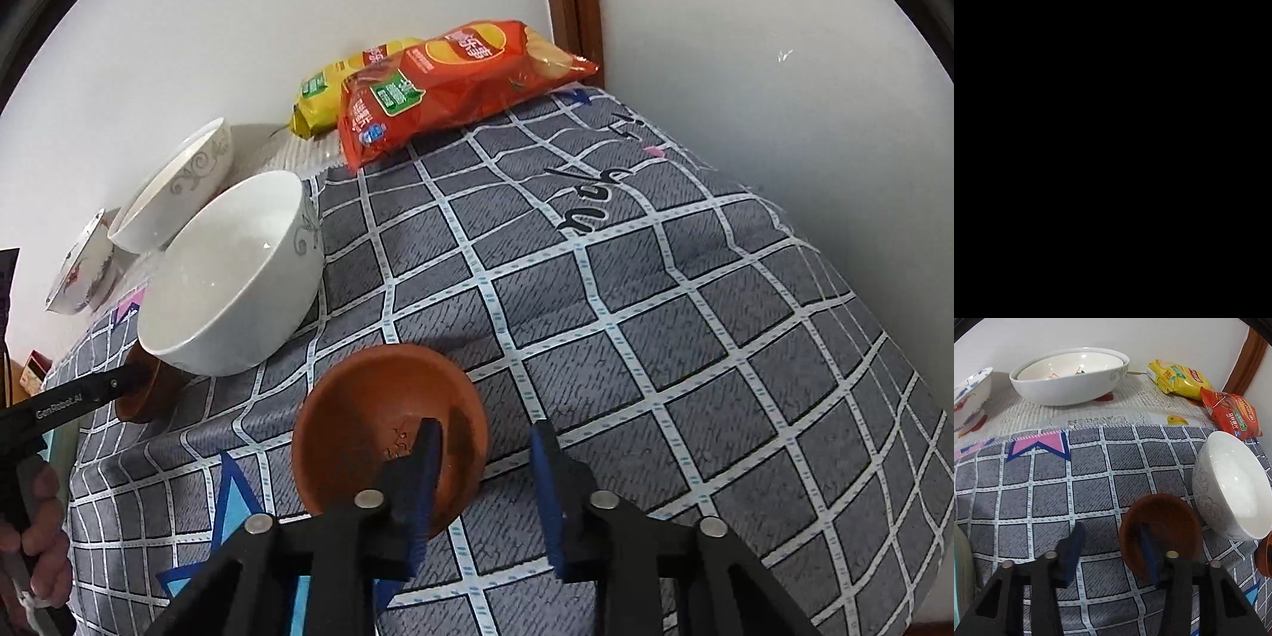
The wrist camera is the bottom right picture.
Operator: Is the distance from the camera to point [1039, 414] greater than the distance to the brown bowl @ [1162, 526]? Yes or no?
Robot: Yes
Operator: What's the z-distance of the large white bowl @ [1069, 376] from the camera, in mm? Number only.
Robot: 137
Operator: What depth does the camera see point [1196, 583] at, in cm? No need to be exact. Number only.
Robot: 6
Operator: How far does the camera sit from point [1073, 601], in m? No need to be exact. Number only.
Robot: 0.09
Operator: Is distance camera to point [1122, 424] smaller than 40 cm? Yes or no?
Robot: Yes
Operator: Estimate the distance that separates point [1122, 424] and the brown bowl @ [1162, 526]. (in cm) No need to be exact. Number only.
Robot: 13
